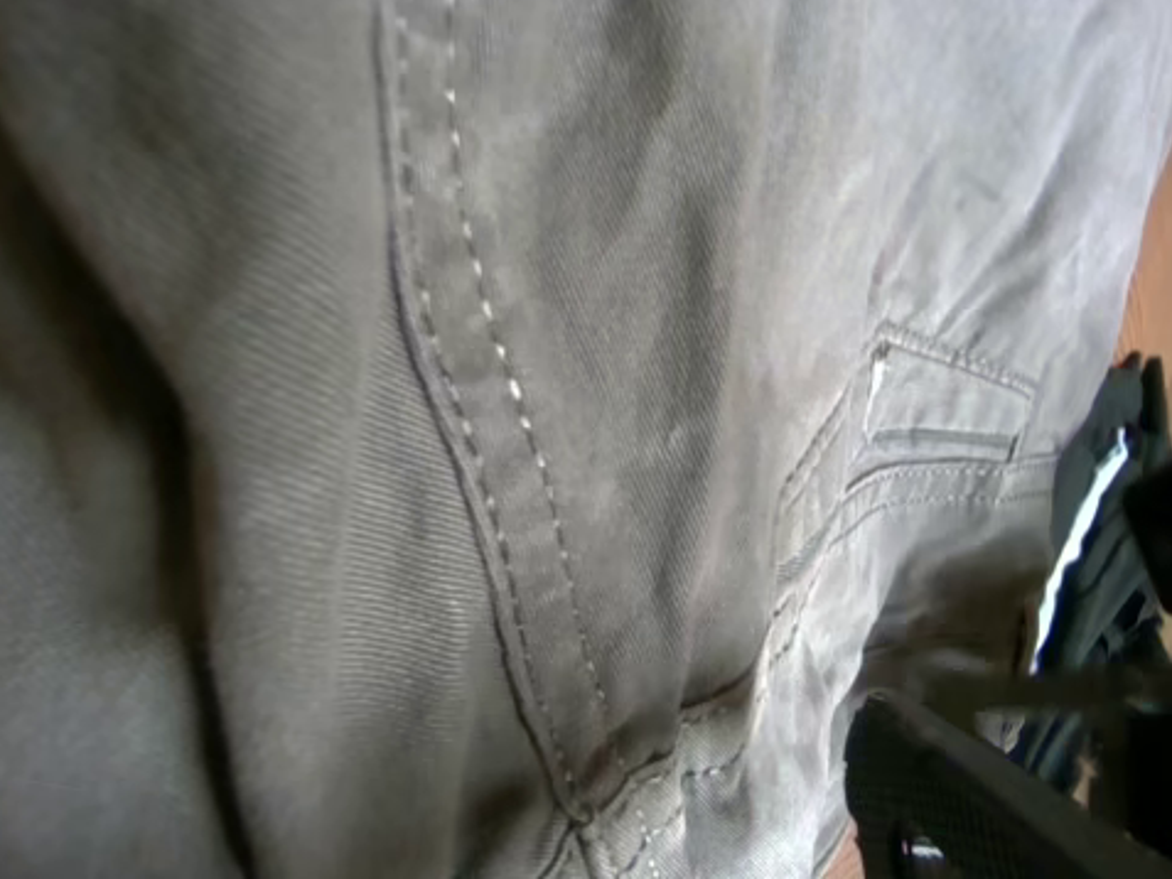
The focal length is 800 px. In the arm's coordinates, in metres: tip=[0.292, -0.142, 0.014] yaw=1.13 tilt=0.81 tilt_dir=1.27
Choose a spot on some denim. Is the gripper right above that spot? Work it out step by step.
Denim: pixel (436, 371)
Spot straight below the gripper: (421, 636)
Error right in the picture ≈ 0.006 m
Error up in the picture ≈ 0.037 m
Picture right, in the arm's axes = (cos(yaw), sin(yaw)) = (cos(1.13), sin(1.13)) = (0.427, 0.904)
Picture up, in the arm's axes = (-sin(yaw), cos(yaw)) = (-0.904, 0.427)
Move = error right × picture right + error up × picture up = 0.006 × (0.427, 0.904) + 0.037 × (-0.904, 0.427) = (-0.031, 0.021) m
Goal = tip + move = (0.292, -0.142) + (-0.031, 0.021) = (0.261, -0.121) m
Length of the move = √((-0.031)² + 0.021²) = 0.037 m
Lined up (within 0.02 m)? 0.037 ≥ 0.02, so no
